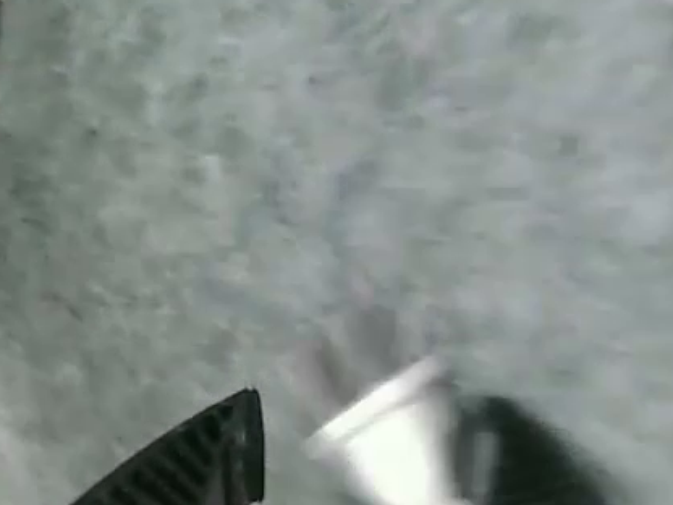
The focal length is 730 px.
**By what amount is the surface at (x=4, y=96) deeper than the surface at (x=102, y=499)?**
6.3 cm

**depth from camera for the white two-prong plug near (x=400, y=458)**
12.7 cm

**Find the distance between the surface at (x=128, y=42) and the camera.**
14.0 cm

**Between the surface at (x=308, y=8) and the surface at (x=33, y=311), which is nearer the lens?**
the surface at (x=308, y=8)

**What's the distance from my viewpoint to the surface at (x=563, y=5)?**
11.0 cm

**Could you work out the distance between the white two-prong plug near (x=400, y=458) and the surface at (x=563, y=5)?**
7.6 cm

